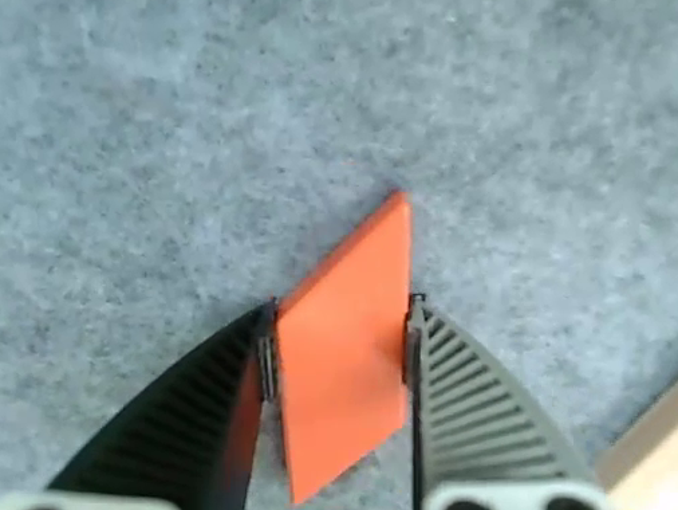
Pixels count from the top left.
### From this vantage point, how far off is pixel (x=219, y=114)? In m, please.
Around 0.105 metres.

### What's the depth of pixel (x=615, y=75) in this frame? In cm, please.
It's roughly 10.3 centimetres from the lens.

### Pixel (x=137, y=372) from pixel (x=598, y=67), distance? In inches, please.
approx 4.2 inches

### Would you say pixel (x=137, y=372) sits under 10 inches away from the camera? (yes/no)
Yes.

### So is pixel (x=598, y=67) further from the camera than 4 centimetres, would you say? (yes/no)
Yes.

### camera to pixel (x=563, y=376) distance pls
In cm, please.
Pixel (x=563, y=376) sits about 13.1 centimetres away.

